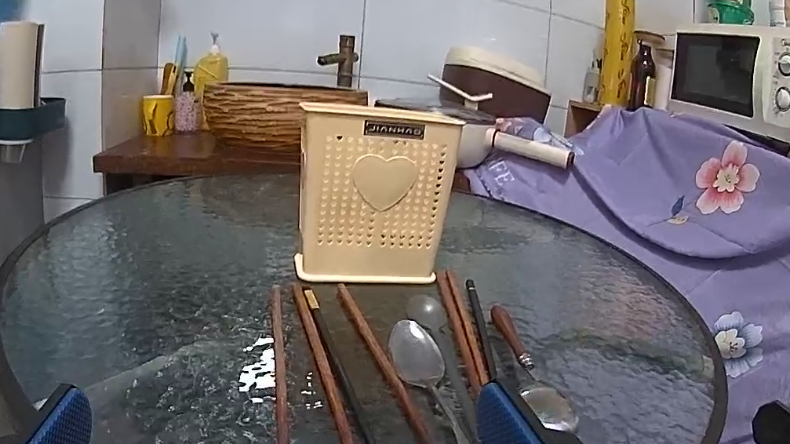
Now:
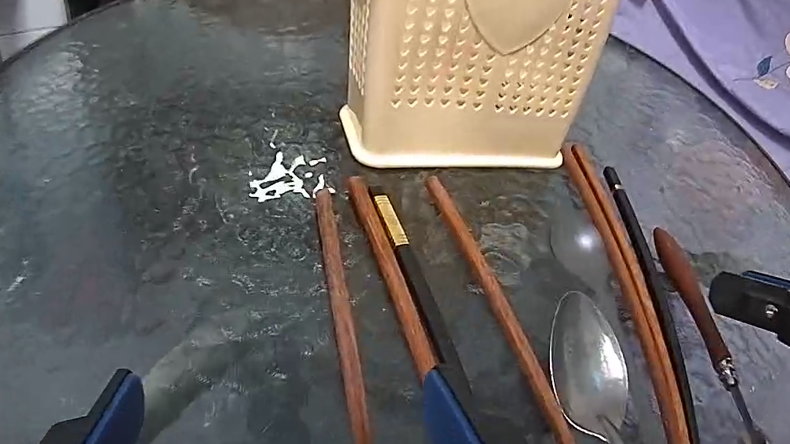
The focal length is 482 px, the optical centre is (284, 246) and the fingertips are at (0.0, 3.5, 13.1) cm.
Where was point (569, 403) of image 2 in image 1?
[400, 372]
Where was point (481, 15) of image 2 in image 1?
[364, 189]
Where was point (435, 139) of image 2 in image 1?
[345, 265]
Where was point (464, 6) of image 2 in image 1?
[354, 185]
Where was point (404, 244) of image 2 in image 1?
[316, 309]
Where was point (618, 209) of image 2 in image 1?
[468, 300]
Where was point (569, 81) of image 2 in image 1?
[428, 224]
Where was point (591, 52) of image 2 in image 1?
[439, 206]
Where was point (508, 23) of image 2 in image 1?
[380, 192]
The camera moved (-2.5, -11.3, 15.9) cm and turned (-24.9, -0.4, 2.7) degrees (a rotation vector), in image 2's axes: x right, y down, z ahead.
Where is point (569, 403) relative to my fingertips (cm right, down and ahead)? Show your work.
In image 1: (400, 372)
Lens distortion: too large to triangulate
Estimated depth ≈ 14.7 cm
Right of the camera ≈ 10.4 cm
Down from the camera ≈ 5.7 cm
From the fingertips = (right, down, depth) − fingertips = (10.4, 5.7, 14.7) − (0.0, 3.5, 13.1) = (10.4, 2.2, 1.6) cm
Between the fingers? no
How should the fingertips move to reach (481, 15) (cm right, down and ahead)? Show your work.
In image 1: (364, 189)
Lens distortion: too large to triangulate
Estimated depth ≈ 18.6 cm
Right of the camera ≈ 8.8 cm
Down from the camera ≈ -10.4 cm
From the fingertips = (right, down, depth) − fingertips = (8.8, -10.4, 18.6) − (0.0, 3.5, 13.1) = (8.8, -13.9, 5.5) cm
Between the fingers? no
